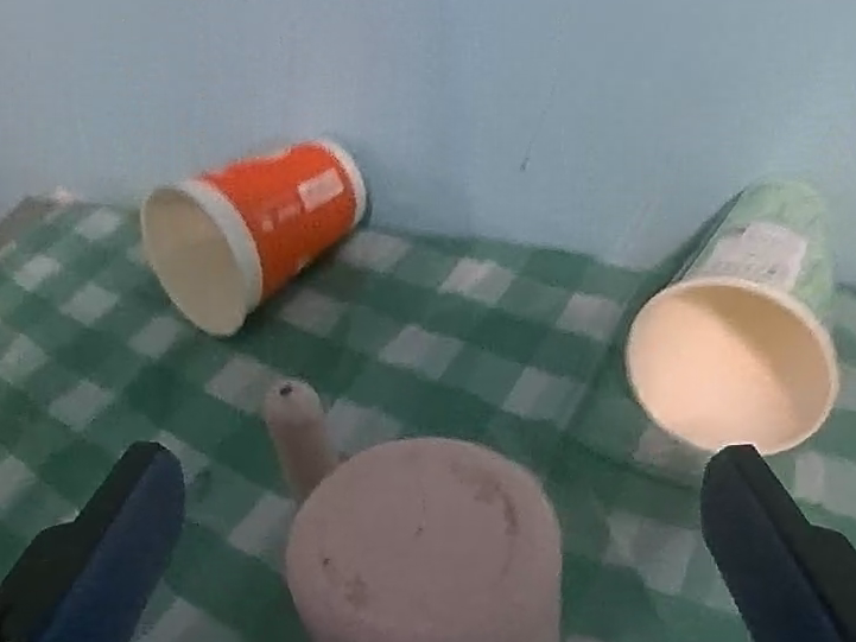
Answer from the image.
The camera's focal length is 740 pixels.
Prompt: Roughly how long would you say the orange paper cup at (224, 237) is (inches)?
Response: Approx. 5.0 in

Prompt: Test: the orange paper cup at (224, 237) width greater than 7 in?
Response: No

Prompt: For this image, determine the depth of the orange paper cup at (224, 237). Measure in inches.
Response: Approx. 13.3 in

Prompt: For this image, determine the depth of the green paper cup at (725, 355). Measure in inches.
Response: Approx. 13.0 in

